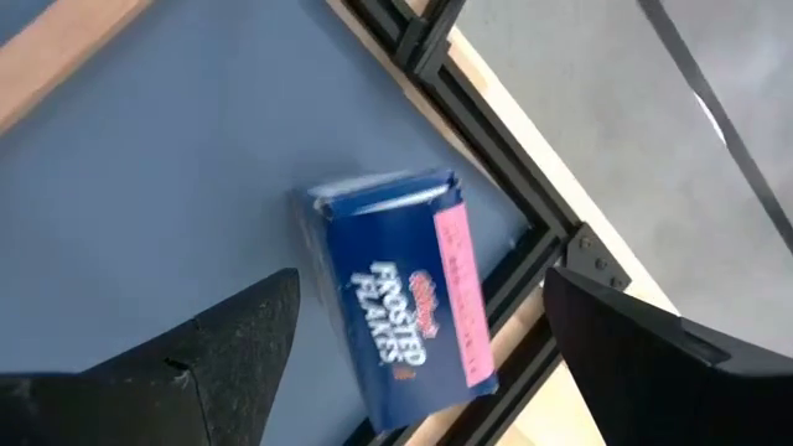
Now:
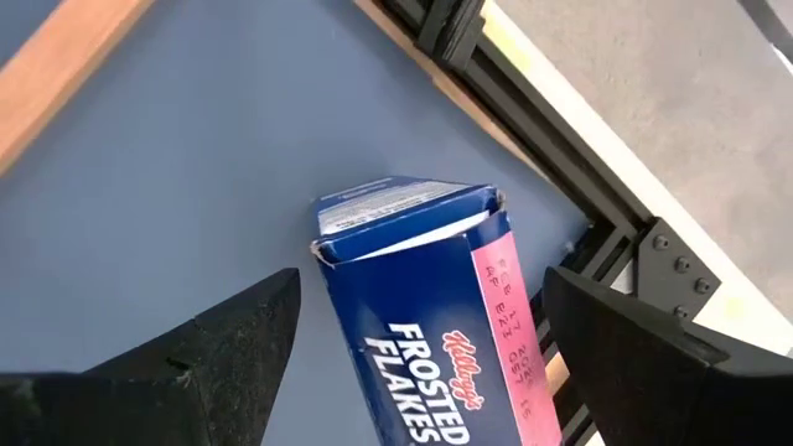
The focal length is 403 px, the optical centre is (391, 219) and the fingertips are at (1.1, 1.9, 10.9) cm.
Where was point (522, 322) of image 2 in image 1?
[467, 273]
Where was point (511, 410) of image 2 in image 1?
[457, 339]
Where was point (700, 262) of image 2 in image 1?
[616, 262]
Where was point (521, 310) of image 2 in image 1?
[467, 264]
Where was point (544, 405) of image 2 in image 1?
[481, 339]
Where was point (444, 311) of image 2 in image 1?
[411, 258]
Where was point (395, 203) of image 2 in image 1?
[376, 180]
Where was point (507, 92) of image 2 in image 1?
[467, 109]
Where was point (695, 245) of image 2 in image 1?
[612, 248]
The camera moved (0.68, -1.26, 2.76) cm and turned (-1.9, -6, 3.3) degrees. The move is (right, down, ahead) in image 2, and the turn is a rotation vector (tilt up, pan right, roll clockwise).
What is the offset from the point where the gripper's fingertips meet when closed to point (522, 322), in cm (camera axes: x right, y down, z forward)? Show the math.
Same point in image 1: (467, 273)
Lens distortion: small
Corrected for the turn = (467, 273) rotated by (1.9, 6, -3.3) degrees = (514, 255)
Shift in y = 255 - 322 = -67 px
Pixels from centre = 255 - 219 = 36 px
Depth = (focal length * move down - pixels from centre * move ahead) / shift = (403 * (-1.26) - 36 * 2.76) / (-67) = (-507.78 - 99.36) / (-67) = -607.14 / (-67) = 9.1 cm
Right of the camera = (x - centre x) * depth / focal length = (522 - 391) * 9.1 / 403 = 3.0 cm
Down from the camera = (y - centre y) * depth / focal length = (322 - 219) * 9.1 / 403 = 2.3 cm
Offset = (right, down, depth) - fingertips = (3.0, 2.3, 9.1) - (1.1, 1.9, 10.9) = (1.9, 0.4, -1.8) cm
Would closing now pinch that exact spot? yes
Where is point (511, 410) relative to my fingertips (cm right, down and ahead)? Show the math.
Same point in image 1: (457, 339)
Lens distortion: small
Corrected for the turn = (457, 339) rotated by (1.9, 6, -3.3) degrees = (507, 322)
Shift in y = 322 - 410 = -88 px
Pixels from centre = 322 - 219 = 103 px
Depth = (focal length * move down - pixels from centre * move ahead) / shift = (403 * (-1.26) - 103 * 2.76) / (-88) = (-507.78 - 284.28) / (-88) = -792.06 / (-88) = 9.0 cm
Right of the camera = (x - centre x) * depth / focal length = (511 - 391) * 9.0 / 403 = 2.7 cm
Down from the camera = (y - centre y) * depth / focal length = (410 - 219) * 9.0 / 403 = 4.3 cm
Offset = (right, down, depth) - fingertips = (2.7, 4.3, 9.0) - (1.1, 1.9, 10.9) = (1.6, 2.4, -1.9) cm
Would closing now pinch that exact spot? maybe
